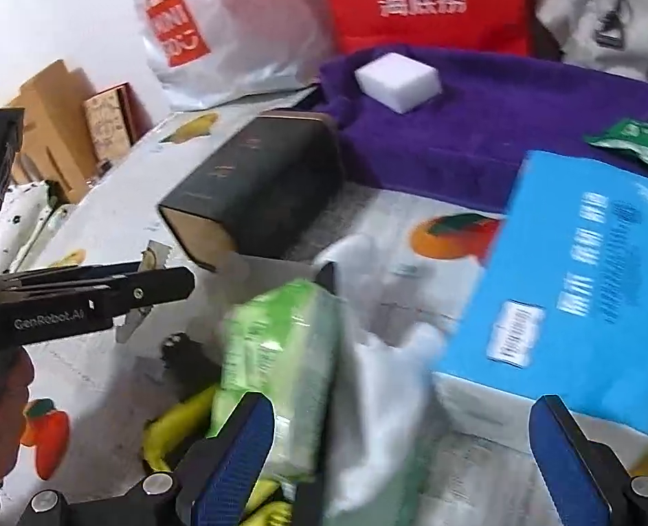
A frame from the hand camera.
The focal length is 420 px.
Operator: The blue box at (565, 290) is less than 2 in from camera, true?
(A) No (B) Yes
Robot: (A) No
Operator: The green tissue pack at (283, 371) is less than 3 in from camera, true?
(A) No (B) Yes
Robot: (A) No
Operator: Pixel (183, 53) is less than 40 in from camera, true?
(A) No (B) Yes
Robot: (B) Yes
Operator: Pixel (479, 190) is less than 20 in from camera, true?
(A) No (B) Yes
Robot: (B) Yes
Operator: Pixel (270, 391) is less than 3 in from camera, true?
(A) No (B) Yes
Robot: (A) No
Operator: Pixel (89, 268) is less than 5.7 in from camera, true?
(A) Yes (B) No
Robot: (B) No
